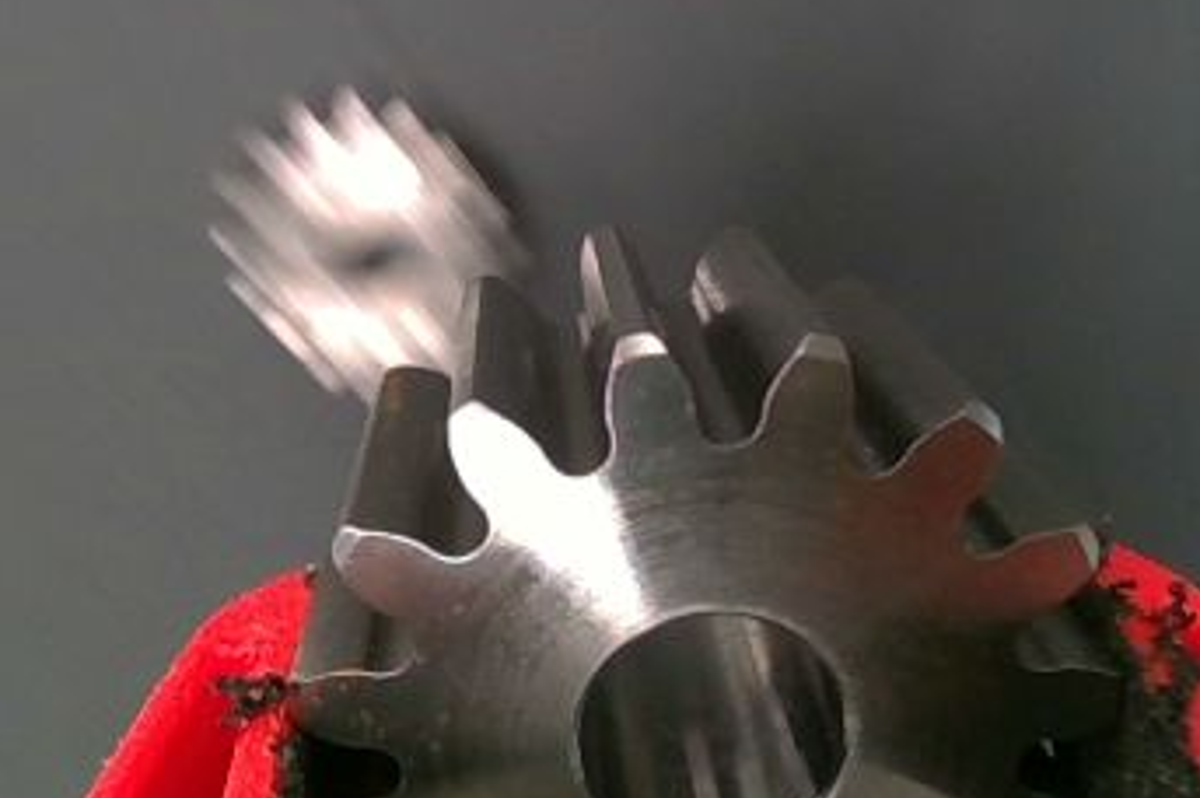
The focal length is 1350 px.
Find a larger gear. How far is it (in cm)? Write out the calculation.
Pixel: (701, 705)
Edge pixels: (333, 561), (1044, 748)
Apparent span = sqrt((1044 - 333)^2 + (748 - 561)^2) = 735 px
Real span ≈ 4.3 cm
Distance from the camera = focal length * real span / apparent span = 1350 * 4.3 / 735 = 7.9 cm
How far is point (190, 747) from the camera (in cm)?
7.5
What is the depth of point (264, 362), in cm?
24.1
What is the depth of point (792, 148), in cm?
23.5
